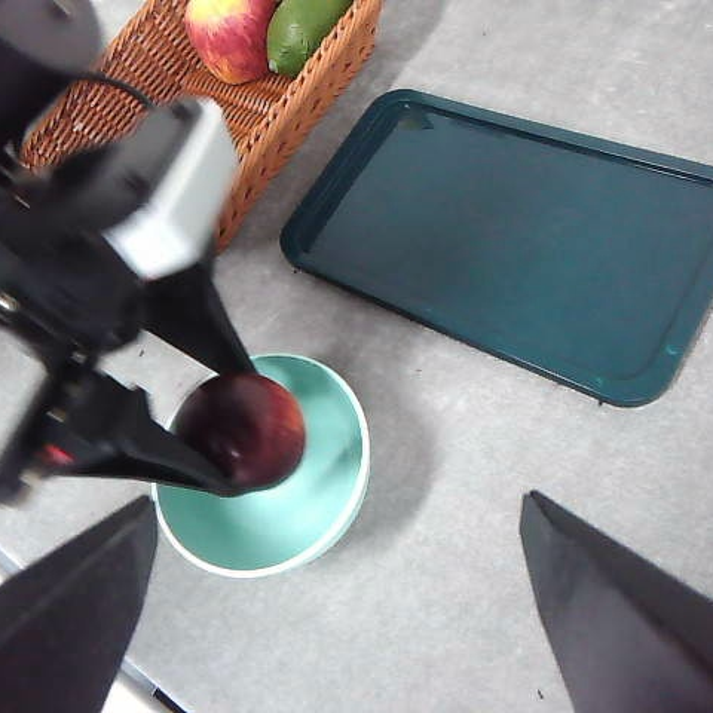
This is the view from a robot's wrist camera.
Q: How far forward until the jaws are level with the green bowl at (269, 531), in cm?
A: 21.5
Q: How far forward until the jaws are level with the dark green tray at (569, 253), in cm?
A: 29.8
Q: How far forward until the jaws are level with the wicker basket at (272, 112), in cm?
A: 37.2
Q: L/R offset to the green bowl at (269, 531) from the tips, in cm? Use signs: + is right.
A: -4.0
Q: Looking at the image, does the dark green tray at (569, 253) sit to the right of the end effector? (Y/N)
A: Y.
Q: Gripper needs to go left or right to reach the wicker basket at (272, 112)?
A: left
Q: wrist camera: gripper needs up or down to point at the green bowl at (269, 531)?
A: down
